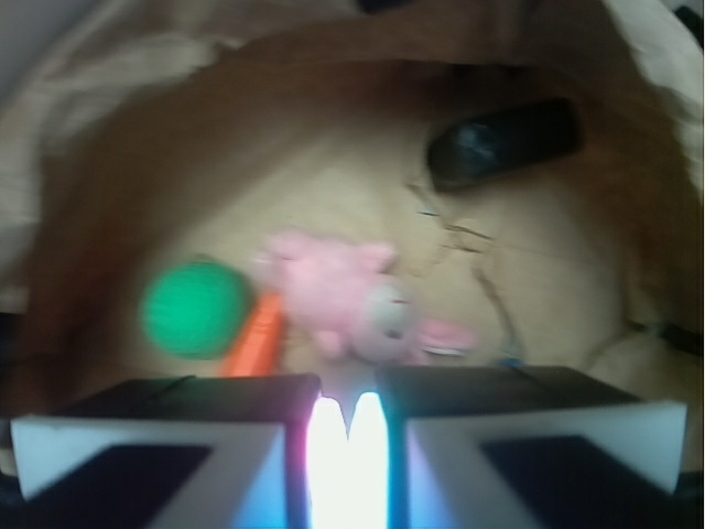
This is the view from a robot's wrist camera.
Prompt: Need depth of the pink pig toy near (x=347, y=299) from the camera. Give it in centimeters. Answer in JSON.
Response: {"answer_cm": 14.8}

Prompt: If I'm looking through this camera, how far away is the orange carrot near (x=257, y=341) (centimeters)? Answer in JSON.
Response: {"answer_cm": 16.3}

Prompt: What is the depth value of pixel (x=437, y=222) (centimeters)? Answer in JSON.
Response: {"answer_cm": 17.7}

Prompt: What's the depth of pixel (x=240, y=223) in this frame (centimeters)? Answer in JSON.
Response: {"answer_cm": 17.6}

Prompt: Work out how far pixel (x=25, y=263) is from the camera's viewpoint. Give it in centimeters. Answer in JSON.
Response: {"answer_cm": 9.8}

Prompt: depth of pixel (x=459, y=148)
Give it in centimeters. Answer in JSON.
Response: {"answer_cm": 14.0}

Prompt: From pixel (x=275, y=367), how far is the pink pig toy near (x=347, y=299) (centimeters)? Answer in JSON.
Response: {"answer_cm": 5.3}

